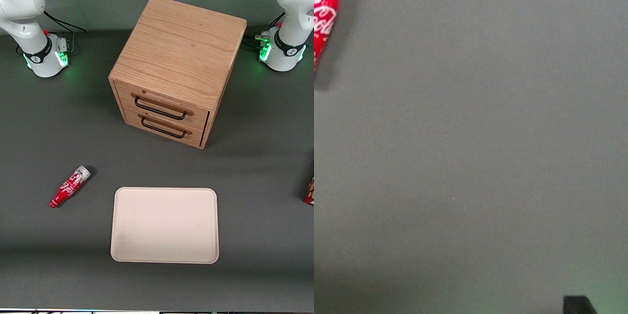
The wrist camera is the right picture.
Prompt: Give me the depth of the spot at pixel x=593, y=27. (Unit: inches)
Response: 25.0in

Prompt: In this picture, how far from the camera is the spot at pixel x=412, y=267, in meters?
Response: 0.711m

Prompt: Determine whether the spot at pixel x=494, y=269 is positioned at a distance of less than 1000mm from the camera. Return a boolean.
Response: true

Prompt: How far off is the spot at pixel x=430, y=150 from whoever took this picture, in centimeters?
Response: 66.5cm

